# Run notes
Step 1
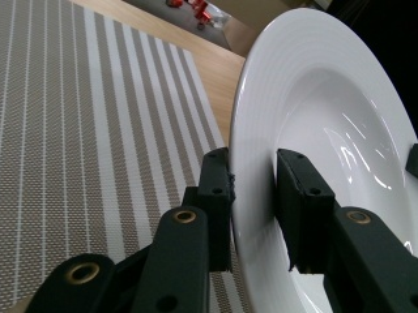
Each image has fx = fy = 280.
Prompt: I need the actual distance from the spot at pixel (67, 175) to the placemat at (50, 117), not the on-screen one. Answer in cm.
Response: 5.2

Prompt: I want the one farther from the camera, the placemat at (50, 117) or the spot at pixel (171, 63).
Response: spot at pixel (171, 63)

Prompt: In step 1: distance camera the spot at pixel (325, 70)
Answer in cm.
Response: 16.0

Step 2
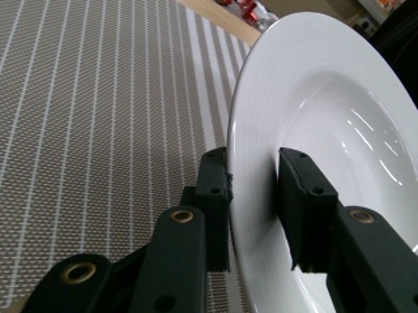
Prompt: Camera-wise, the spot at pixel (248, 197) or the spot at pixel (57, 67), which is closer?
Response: spot at pixel (248, 197)

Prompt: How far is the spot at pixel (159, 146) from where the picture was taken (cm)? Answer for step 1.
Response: 28.0

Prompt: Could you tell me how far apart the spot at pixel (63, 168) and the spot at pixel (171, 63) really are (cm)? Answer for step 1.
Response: 22.1

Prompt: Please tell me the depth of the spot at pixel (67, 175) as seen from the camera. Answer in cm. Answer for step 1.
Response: 21.1

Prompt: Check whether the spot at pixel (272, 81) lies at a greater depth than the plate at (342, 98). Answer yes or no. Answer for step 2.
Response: No

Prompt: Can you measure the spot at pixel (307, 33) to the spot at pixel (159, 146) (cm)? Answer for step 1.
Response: 17.7

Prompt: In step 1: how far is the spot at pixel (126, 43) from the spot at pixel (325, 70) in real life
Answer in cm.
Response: 26.2

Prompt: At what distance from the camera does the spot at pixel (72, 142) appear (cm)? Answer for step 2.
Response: 17.0

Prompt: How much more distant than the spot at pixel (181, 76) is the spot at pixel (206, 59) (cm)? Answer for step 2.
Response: 4.2

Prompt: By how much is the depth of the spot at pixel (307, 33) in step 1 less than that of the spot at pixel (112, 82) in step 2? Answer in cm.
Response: 6.6

